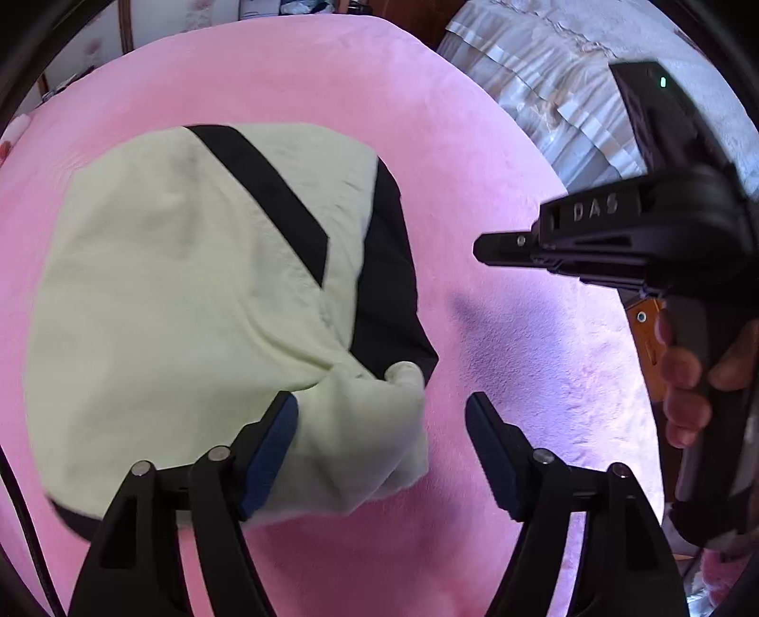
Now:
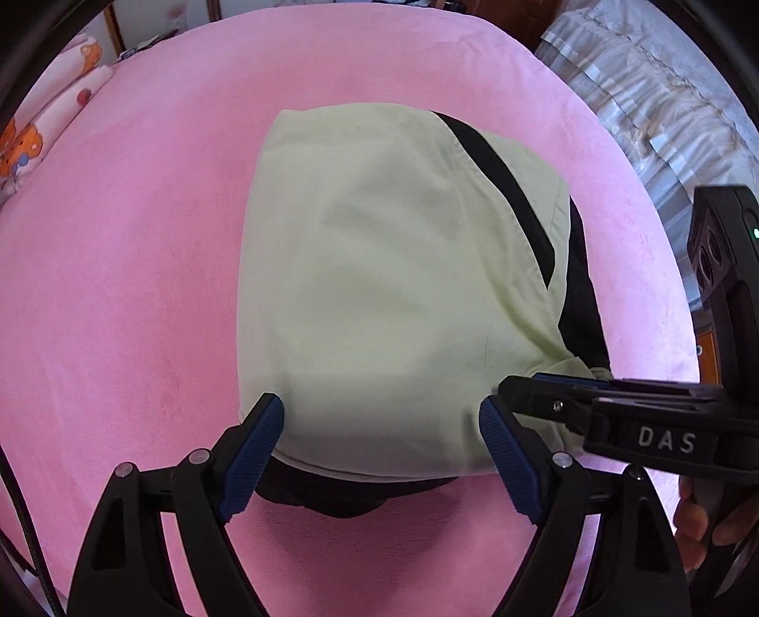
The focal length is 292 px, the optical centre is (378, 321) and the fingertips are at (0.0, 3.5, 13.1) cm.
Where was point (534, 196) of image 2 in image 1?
[312, 179]
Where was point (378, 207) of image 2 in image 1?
[92, 250]
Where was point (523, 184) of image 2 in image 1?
[291, 169]
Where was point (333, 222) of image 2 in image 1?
[50, 279]
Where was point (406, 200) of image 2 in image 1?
[126, 232]
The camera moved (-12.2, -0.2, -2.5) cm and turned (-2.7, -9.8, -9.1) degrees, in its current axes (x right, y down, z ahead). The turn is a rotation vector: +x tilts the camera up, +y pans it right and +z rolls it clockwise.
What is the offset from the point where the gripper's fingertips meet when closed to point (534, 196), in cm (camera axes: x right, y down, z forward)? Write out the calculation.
In image 1: (312, 179)
Lens distortion: too large to triangulate
Estimated depth: about 18.8 cm
Right of the camera: about 12.1 cm
Down from the camera: about -9.6 cm
Offset = (right, down, depth) - fingertips = (12.1, -9.6, 18.8) - (0.0, 3.5, 13.1) = (12.1, -13.1, 5.7) cm
Between the fingers? no
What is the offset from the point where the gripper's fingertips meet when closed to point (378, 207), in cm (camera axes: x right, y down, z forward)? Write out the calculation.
In image 1: (92, 250)
Lens distortion: too large to triangulate
Estimated depth: about 13.6 cm
Right of the camera: about 0.0 cm
Down from the camera: about -5.6 cm
Offset = (right, down, depth) - fingertips = (0.0, -5.6, 13.6) - (0.0, 3.5, 13.1) = (0.0, -9.1, 0.5) cm
Between the fingers? no
